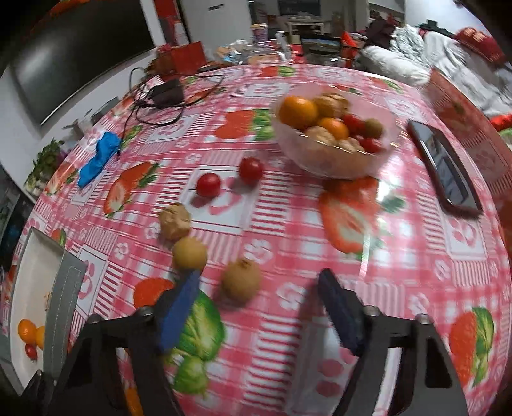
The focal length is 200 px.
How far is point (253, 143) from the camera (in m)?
0.204
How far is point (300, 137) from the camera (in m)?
0.129
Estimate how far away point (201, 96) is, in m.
0.321
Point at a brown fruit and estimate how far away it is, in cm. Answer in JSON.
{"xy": [241, 281], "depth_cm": 10.9}
